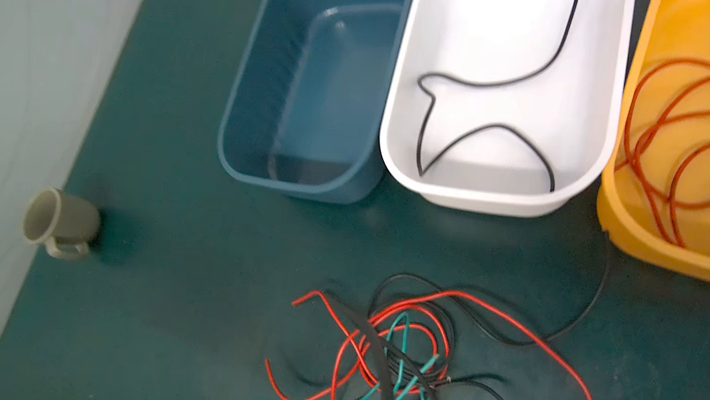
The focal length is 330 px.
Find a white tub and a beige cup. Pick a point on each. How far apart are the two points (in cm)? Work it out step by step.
White tub: pixel (486, 21), depth ≈ 33.0 cm
Beige cup: pixel (62, 219), depth ≈ 39.4 cm
Offset in the image plane ≈ 52.0 cm
Depth offset = 39.4 - 33.0 = 6.4 cm
Total distance = √(offset in the image plane² + depth offset²) = √(52.0² + 6.4²) = 52.4 cm
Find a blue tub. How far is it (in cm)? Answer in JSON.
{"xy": [300, 123], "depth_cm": 37.3}
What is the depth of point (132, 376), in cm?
36.8
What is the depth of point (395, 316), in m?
0.294
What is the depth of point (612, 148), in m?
0.207
